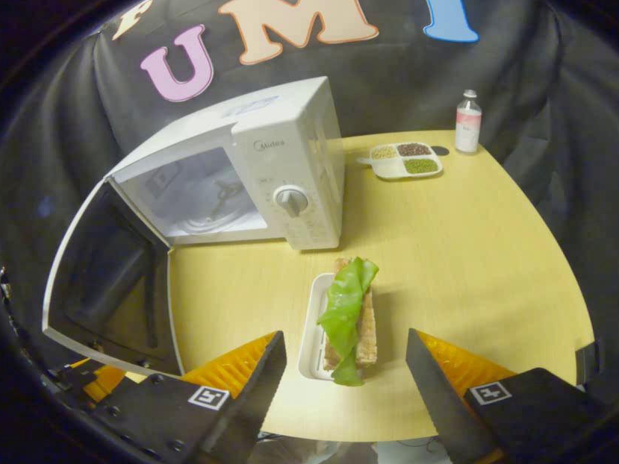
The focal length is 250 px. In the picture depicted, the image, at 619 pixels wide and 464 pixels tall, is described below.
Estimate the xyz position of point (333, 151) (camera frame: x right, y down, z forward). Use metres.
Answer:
(0.036, -0.151, 0.372)

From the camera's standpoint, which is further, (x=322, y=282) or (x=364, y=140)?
(x=364, y=140)

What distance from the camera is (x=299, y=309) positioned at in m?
0.330

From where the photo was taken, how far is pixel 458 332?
0.760 ft

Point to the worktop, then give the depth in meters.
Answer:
(477, 254), 0.293 meters

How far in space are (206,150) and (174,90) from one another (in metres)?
0.546

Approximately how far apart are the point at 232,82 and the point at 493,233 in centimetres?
74.9

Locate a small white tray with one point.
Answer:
[311, 328]

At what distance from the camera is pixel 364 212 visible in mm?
421

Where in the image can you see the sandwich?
(350, 318)

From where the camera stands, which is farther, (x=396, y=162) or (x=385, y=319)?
(x=396, y=162)

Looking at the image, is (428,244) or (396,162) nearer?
(428,244)

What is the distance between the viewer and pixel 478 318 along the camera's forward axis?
232 mm

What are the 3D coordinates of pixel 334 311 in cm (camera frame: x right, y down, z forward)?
(1.7, 6.3, 15.8)

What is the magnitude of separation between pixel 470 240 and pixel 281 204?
290 mm

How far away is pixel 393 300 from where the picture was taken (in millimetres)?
294

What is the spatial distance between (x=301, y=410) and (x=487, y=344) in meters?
0.255

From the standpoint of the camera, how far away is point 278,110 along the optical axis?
23.2cm

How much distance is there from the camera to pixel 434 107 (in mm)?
512

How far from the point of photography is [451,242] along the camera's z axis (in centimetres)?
32.3
